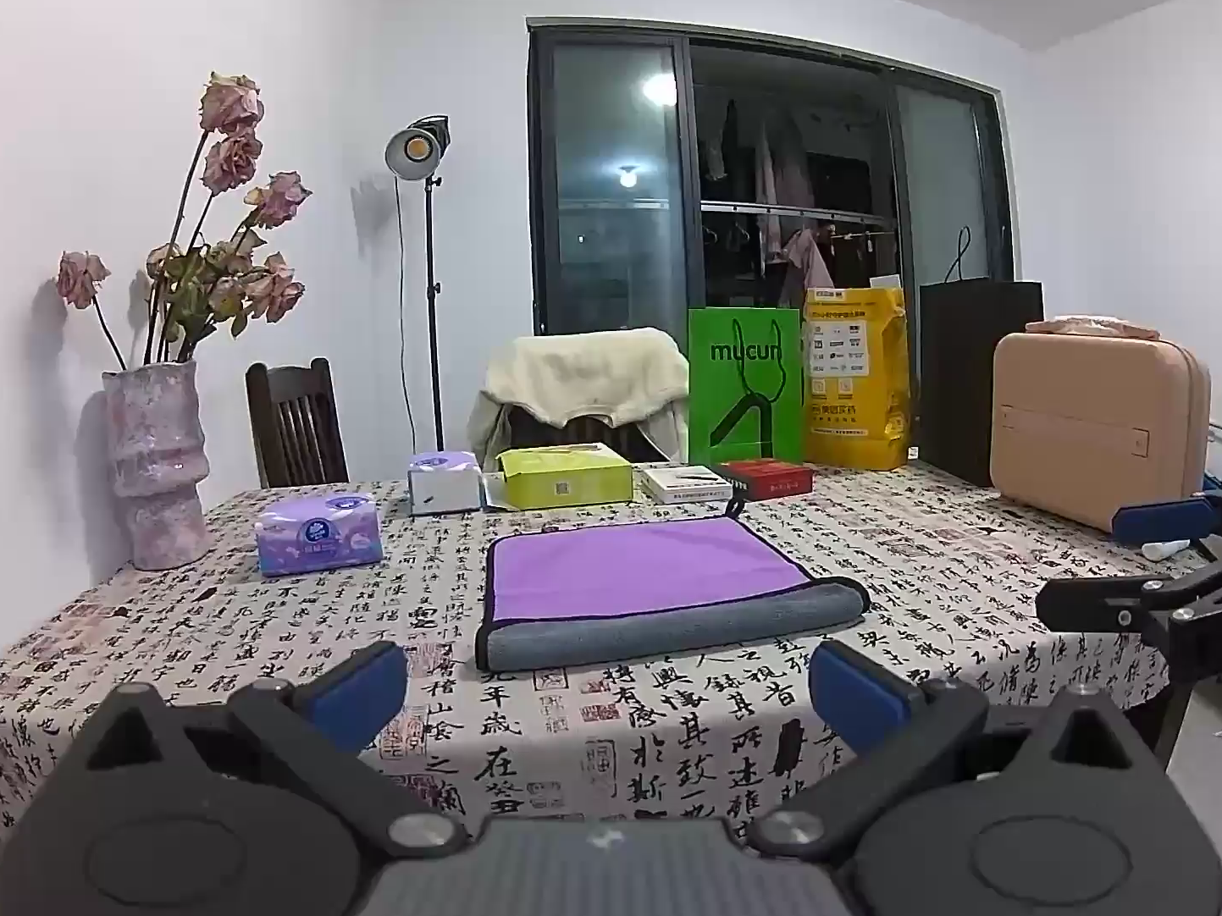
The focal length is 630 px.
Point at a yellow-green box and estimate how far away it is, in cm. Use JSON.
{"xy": [539, 474], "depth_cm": 83.4}
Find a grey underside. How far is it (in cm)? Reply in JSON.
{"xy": [521, 646], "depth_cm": 41.8}
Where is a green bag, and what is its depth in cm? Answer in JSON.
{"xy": [742, 352], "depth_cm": 97.2}
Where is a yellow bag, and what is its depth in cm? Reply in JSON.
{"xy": [855, 329], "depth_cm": 96.7}
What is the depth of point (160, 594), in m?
0.542
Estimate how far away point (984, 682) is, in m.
0.380
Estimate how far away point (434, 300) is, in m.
2.019
